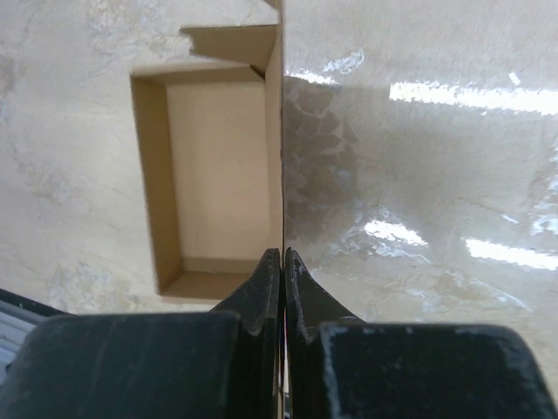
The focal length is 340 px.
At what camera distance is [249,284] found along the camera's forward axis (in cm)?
10.2

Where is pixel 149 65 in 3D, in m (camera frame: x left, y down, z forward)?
(0.131, -0.142, 0.326)

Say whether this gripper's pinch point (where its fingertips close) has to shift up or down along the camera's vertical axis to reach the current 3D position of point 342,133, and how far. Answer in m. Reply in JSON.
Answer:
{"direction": "up", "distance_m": 0.085}

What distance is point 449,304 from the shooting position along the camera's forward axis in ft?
0.933

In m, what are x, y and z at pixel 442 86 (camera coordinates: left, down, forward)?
(-0.114, -0.093, 0.248)

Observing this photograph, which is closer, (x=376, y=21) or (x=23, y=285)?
(x=376, y=21)

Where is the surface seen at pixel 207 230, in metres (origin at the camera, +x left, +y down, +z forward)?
(0.077, 0.016, 0.339)

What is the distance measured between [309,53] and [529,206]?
0.203 meters

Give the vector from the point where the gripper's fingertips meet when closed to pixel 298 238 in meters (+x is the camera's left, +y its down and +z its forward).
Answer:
(-0.013, 0.004, 0.167)

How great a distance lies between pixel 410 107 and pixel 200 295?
24.3 cm

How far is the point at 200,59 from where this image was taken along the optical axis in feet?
1.004

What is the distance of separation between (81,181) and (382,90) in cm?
34.1

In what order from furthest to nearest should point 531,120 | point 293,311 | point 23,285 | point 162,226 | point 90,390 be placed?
1. point 23,285
2. point 162,226
3. point 531,120
4. point 293,311
5. point 90,390

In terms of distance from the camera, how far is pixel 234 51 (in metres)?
0.201

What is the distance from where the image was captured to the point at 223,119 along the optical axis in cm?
30.6

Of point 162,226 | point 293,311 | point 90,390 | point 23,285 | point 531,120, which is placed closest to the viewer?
point 90,390

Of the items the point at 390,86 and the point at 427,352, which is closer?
the point at 427,352

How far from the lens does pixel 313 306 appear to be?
85 millimetres

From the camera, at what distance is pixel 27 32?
367 mm

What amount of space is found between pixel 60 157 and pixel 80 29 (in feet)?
0.468

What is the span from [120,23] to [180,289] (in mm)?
262

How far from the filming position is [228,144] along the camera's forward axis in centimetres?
31.1

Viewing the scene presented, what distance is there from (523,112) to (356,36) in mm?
131

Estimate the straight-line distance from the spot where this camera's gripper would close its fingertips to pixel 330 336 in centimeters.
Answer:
11.7

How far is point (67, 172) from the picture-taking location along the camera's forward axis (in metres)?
0.397

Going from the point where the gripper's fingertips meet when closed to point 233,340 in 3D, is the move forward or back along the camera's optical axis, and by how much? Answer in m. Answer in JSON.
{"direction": "back", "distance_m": 0.112}

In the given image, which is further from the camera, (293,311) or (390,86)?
(390,86)
